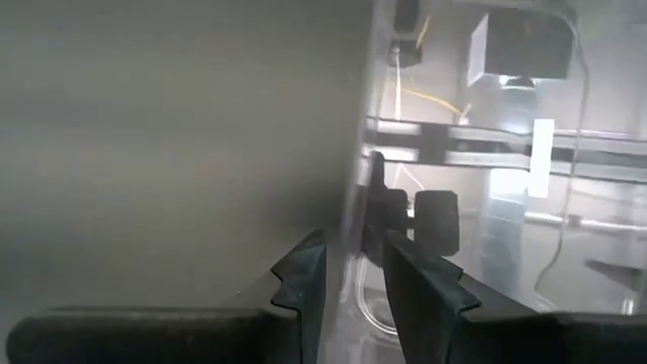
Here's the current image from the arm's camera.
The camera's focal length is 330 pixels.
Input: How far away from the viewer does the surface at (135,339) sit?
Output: 3.5 cm
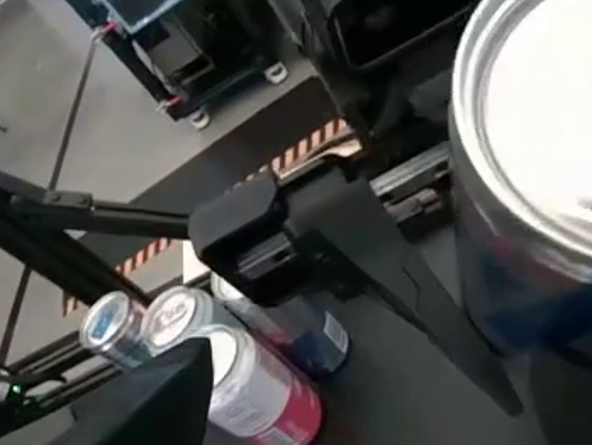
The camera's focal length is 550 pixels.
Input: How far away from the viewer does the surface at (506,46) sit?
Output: 7.9 cm
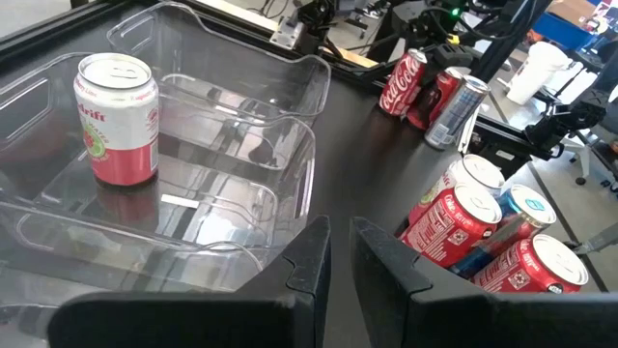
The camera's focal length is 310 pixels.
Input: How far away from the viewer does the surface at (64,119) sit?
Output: 32.7 cm
